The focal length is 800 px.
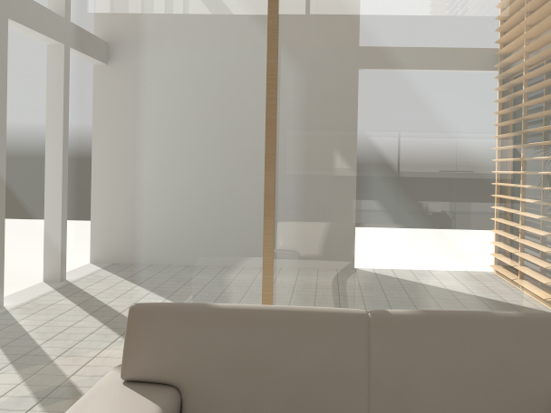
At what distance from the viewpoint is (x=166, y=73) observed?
3.76m

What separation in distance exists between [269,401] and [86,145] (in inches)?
63.9

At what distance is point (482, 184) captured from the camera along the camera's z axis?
3661 mm

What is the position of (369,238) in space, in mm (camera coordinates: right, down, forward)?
(433, 148, 3708)

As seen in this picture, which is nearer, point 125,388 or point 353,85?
point 125,388

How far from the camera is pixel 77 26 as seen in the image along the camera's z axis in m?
3.77

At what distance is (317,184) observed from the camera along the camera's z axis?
3.71 metres

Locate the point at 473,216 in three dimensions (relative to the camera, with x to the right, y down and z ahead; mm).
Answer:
(908, 47, 3670)

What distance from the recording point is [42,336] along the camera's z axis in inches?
152

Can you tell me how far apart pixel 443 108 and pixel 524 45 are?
46cm

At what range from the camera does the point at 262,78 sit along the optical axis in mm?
3729

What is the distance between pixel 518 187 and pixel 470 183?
219 mm

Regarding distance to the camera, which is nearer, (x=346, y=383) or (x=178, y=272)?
(x=346, y=383)

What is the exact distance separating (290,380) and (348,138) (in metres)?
1.29

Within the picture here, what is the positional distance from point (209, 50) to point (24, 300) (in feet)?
4.84

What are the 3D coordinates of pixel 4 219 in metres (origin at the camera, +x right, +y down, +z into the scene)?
(-1.28, 0.06, 3.84)

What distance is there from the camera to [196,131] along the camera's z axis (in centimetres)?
376

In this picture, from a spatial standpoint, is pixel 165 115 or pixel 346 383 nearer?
pixel 346 383

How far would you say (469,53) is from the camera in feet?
11.9

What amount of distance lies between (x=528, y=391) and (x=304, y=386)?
2.55 feet

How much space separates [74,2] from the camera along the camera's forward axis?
377cm
